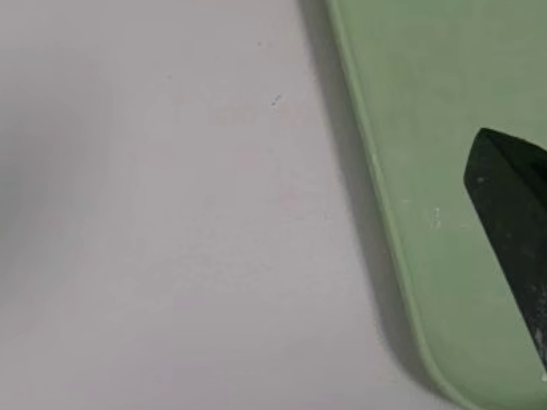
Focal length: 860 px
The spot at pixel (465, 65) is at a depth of 0.298 m.
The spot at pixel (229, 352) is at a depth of 0.289 m.
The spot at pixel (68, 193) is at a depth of 0.288 m.
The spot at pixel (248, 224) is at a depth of 0.291 m.
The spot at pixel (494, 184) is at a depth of 0.126 m.
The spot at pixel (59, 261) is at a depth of 0.286 m.
